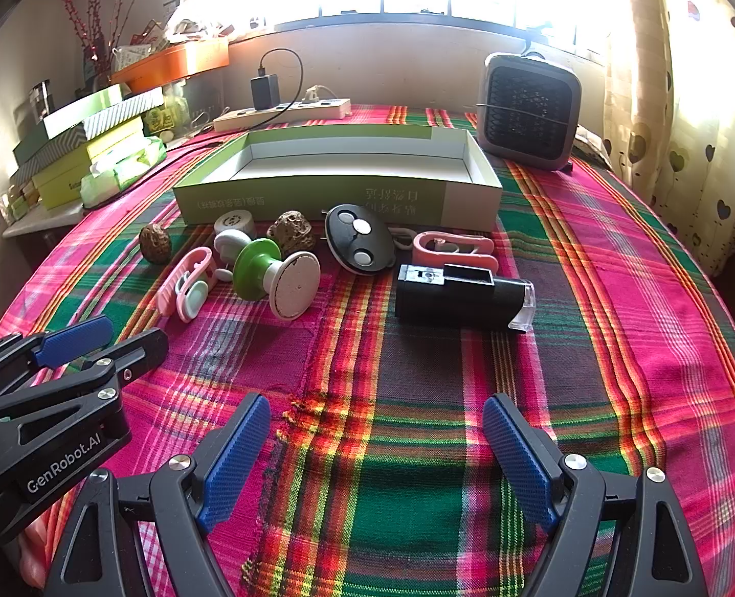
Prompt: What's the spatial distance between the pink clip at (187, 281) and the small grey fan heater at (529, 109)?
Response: 13.9 inches

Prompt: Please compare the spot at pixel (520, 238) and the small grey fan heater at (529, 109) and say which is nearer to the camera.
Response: the spot at pixel (520, 238)

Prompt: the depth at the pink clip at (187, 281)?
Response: 6.0 inches

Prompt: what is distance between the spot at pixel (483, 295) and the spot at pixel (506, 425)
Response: 2.5 inches

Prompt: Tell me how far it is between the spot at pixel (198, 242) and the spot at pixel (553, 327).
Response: 9.5 inches

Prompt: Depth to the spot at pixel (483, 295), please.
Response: 5.3 inches

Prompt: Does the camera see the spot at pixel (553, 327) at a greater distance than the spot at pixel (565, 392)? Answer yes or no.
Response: yes

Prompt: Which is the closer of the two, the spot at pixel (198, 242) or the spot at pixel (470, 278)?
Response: the spot at pixel (470, 278)

